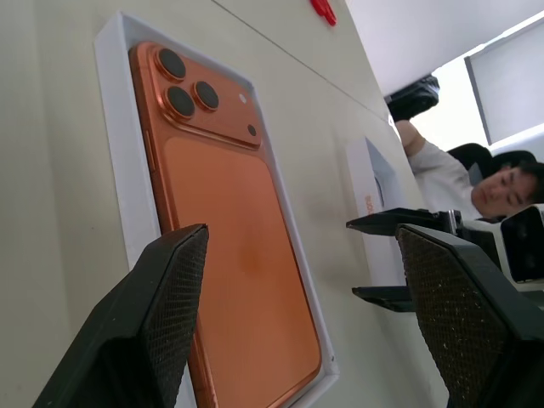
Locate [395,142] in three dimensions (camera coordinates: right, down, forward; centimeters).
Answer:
(23.9, -12.3, 64.8)

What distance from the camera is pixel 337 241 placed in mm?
278

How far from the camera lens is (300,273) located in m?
0.186

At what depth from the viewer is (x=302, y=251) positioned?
19.2 centimetres

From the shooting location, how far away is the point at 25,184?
108 mm

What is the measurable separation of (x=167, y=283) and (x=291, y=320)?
0.358 ft

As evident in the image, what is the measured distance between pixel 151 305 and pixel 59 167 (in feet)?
0.278

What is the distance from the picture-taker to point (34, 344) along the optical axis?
94 millimetres

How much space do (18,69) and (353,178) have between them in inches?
11.83

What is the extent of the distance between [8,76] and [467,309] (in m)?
0.156

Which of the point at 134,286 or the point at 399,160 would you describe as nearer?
the point at 134,286

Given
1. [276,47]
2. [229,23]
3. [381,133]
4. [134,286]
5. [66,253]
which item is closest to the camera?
[134,286]

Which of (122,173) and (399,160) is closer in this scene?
(122,173)

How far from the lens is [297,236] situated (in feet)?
0.636

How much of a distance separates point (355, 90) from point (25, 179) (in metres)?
0.511

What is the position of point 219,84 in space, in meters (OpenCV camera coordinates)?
(-0.029, -0.067, 0.185)

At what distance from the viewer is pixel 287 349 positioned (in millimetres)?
154

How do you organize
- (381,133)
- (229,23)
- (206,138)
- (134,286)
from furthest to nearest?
(381,133), (229,23), (206,138), (134,286)

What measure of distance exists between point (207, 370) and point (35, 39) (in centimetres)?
14.1

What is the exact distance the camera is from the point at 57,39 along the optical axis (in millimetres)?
137

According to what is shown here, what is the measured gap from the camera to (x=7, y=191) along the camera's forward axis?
4.06 inches

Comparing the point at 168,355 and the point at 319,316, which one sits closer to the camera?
the point at 168,355

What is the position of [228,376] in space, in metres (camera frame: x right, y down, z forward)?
(-0.016, 0.061, 0.119)
